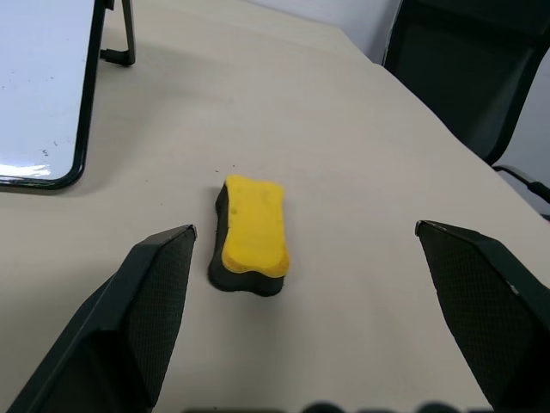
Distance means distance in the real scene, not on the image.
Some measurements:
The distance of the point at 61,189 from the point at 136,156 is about 1.9 inches.
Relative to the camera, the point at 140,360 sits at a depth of 2.5 inches.
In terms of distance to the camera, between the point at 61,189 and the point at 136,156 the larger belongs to the point at 136,156.
